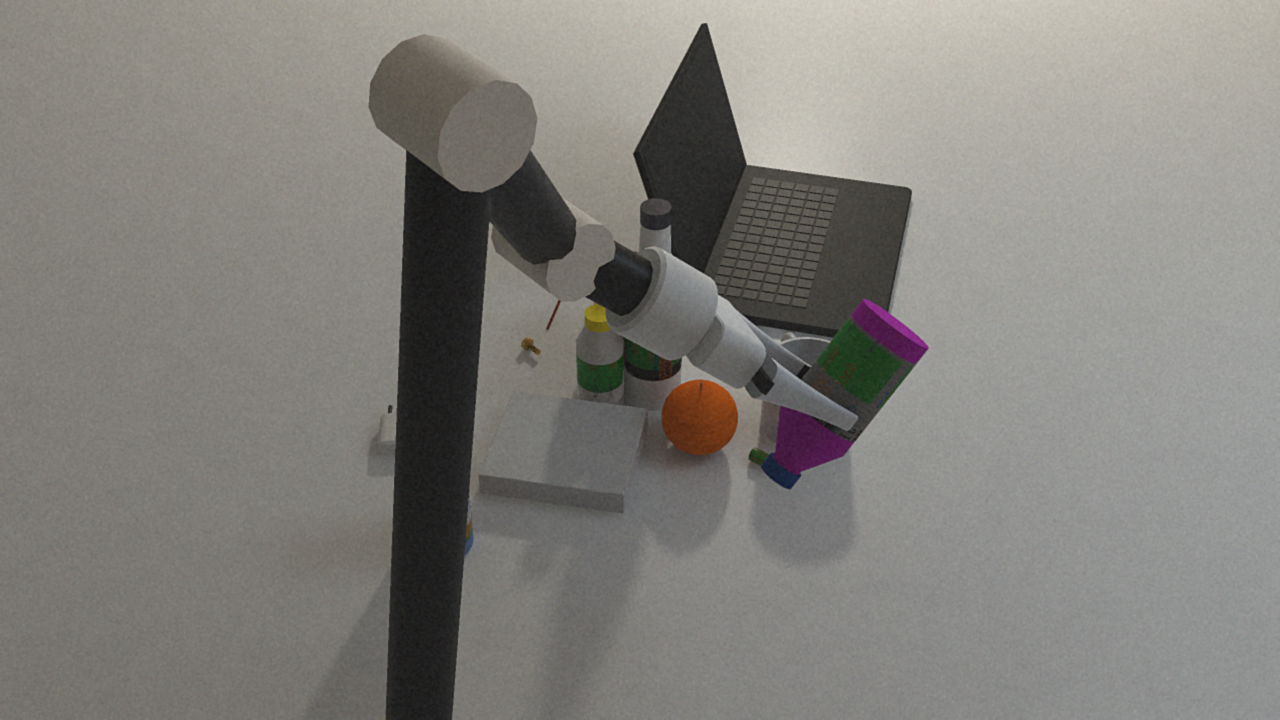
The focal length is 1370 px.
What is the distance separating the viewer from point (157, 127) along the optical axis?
188.3 centimetres

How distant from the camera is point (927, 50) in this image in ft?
6.858

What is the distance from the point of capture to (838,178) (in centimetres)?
177.0

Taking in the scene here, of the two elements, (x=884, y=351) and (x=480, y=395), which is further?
(x=480, y=395)

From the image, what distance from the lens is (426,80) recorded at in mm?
653

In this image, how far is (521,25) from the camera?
2.146 meters

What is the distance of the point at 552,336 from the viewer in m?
1.523

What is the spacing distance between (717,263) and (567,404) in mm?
321

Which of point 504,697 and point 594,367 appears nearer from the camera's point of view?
point 504,697

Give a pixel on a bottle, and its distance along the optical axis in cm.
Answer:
(599,359), 136.9 cm

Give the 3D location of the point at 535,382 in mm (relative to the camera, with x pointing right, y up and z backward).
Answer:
(-112, -24, -1460)

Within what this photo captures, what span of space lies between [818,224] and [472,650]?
75.0cm

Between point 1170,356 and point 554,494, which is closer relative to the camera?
point 554,494

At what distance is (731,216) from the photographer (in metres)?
1.697

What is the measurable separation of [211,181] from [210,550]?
0.670 m

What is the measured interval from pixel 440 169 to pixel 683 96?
38.06 inches

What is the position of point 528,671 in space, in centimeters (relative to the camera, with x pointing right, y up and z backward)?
(-9.5, -26.4, -116.0)

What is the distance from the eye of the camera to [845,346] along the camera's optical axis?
103.3 cm
